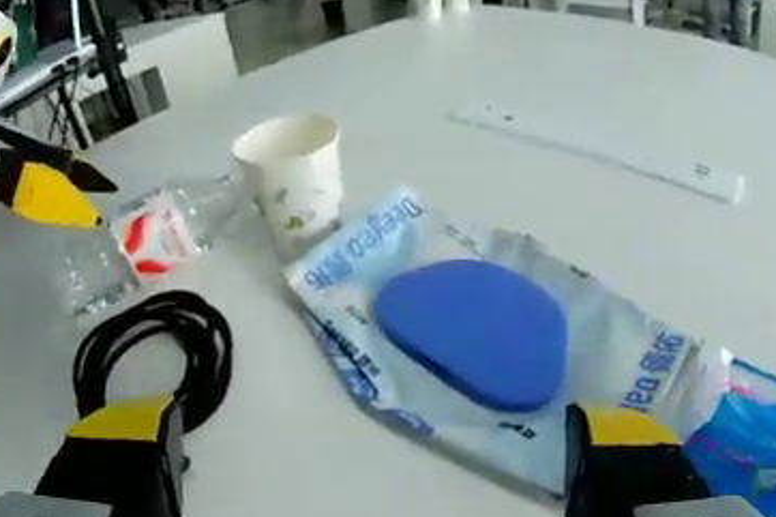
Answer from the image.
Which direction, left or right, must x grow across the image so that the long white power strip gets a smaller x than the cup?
left

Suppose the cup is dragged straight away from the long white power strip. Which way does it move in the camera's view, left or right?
left

